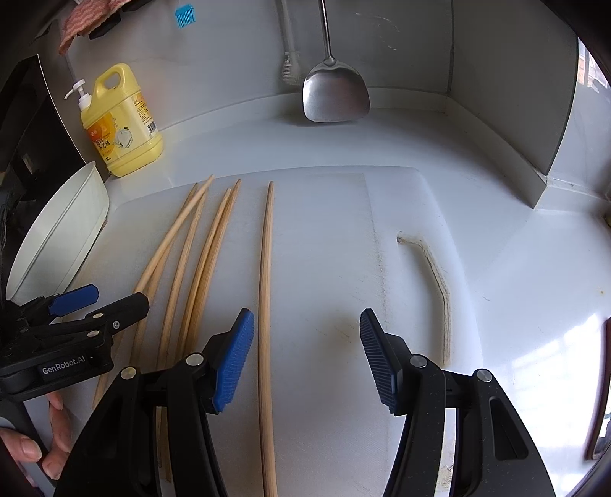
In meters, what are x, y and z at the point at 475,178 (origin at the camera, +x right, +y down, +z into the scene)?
(0.191, -0.093, 0.206)

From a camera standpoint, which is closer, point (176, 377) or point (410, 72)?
point (176, 377)

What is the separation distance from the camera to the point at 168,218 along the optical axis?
0.21m

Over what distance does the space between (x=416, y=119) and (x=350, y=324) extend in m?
0.35

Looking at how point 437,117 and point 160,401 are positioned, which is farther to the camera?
point 437,117

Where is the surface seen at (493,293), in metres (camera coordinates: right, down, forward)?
(0.137, 0.024, 0.132)

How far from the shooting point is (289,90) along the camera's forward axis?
32.6 cm

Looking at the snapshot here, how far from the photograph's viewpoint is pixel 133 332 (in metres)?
0.14

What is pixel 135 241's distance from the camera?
0.646 ft

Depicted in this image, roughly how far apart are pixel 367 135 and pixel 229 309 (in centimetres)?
26.7

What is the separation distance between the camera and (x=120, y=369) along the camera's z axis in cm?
12.0

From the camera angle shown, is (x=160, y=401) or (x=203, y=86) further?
(x=203, y=86)

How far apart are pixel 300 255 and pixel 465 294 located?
0.12m

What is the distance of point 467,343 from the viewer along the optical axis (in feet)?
0.36

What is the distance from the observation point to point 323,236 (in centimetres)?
16.6

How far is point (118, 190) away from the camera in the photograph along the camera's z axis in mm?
314

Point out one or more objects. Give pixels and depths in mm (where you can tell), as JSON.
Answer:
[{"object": "grey wall panel", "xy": [516, 88]}, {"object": "single chopstick", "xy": [265, 291], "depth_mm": 145}]

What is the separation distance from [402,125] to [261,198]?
247mm
